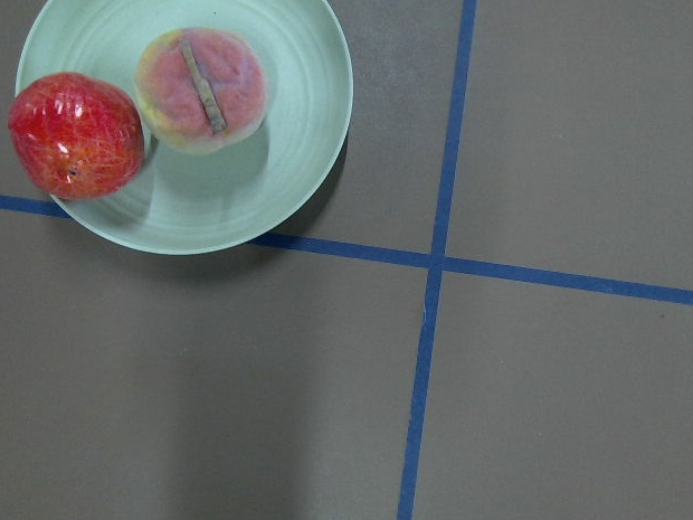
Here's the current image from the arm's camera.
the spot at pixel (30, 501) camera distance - 0.353 m
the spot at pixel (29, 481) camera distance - 0.354 m
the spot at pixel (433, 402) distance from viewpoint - 0.364 m
